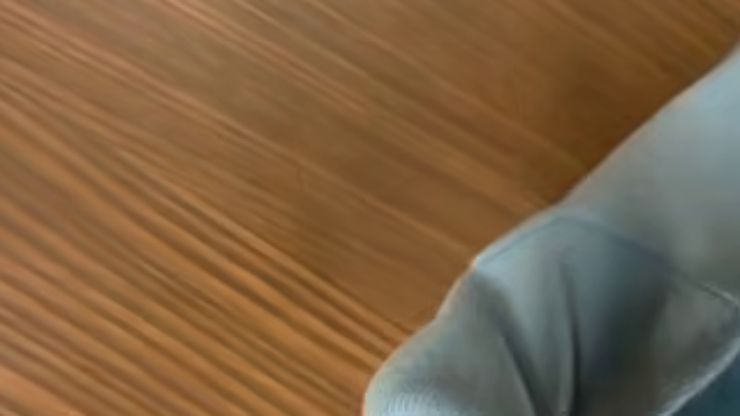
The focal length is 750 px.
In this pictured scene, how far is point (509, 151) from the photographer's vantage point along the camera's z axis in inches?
7.62

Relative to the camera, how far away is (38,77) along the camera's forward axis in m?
0.204

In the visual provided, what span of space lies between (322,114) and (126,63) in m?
0.049

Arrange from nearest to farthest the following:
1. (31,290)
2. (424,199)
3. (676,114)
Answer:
(676,114)
(424,199)
(31,290)

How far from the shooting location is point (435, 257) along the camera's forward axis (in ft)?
0.675

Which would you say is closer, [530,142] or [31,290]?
[530,142]

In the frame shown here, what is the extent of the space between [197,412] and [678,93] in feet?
0.536

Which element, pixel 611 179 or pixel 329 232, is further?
pixel 329 232

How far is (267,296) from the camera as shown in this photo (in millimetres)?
216

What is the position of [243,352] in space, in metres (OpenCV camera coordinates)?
(-0.035, 0.041, 0.222)

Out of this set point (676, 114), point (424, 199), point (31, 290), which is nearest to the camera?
point (676, 114)

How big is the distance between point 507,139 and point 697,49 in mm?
53

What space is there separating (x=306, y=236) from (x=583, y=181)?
75 mm

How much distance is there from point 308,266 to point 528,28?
0.283 feet

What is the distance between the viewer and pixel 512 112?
0.190m

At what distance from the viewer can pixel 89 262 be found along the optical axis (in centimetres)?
21.9

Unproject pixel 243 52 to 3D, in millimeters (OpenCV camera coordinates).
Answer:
(-30, -38, 195)

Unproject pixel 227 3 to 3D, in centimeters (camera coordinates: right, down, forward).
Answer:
(-3.3, -4.9, 19.2)

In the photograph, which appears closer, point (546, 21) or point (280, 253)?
point (546, 21)

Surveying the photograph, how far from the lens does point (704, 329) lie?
0.193 m

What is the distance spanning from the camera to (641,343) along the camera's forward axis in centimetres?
19.5

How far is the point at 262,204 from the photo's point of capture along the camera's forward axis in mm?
207
